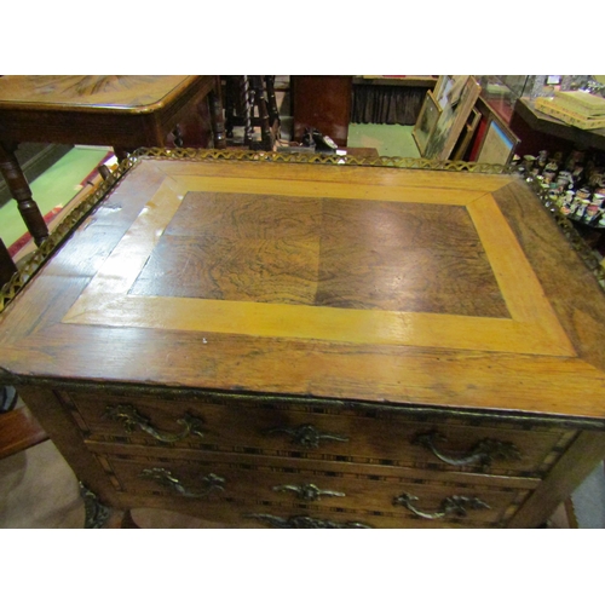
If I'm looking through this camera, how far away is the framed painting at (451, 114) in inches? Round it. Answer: Roughly 81 inches
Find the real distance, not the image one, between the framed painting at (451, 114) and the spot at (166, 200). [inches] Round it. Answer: Roughly 59 inches
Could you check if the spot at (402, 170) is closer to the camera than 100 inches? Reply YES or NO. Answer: YES
